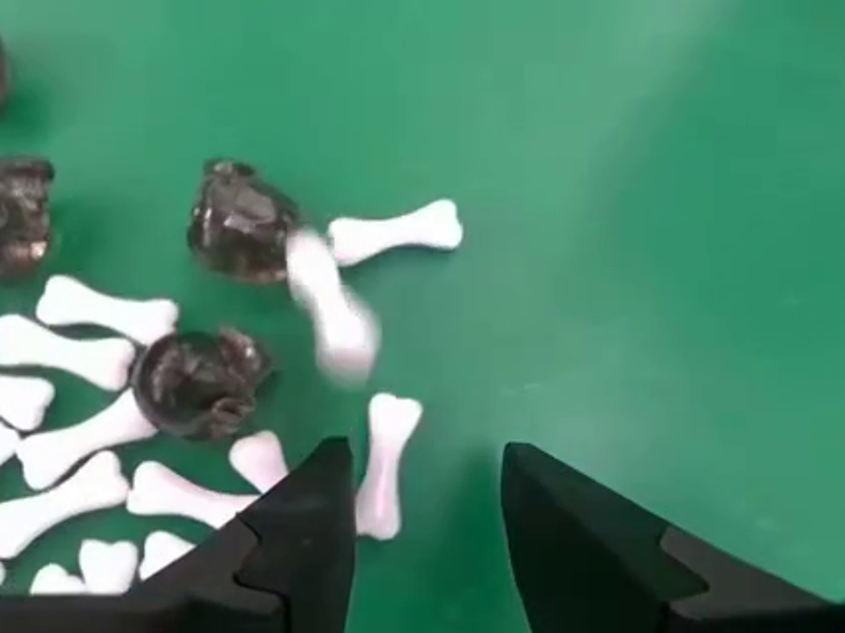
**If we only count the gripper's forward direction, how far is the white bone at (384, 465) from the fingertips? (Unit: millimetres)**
5 millimetres.

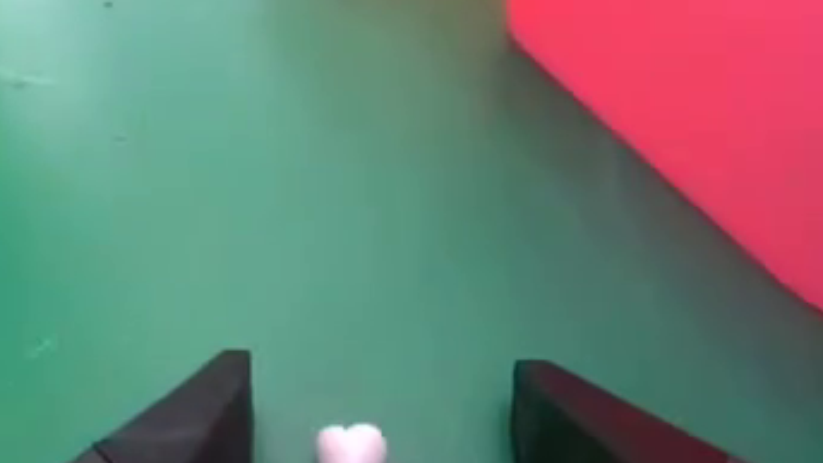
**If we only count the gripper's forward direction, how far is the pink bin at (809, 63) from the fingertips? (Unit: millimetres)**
9 millimetres.

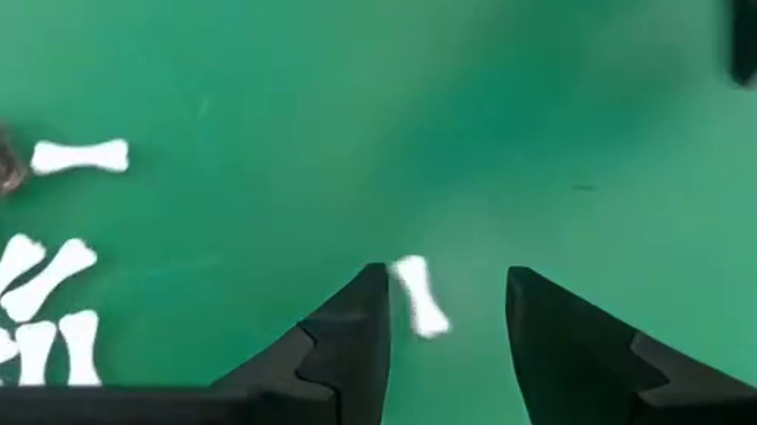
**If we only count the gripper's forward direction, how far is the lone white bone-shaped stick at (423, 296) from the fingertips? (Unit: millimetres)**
47 millimetres.

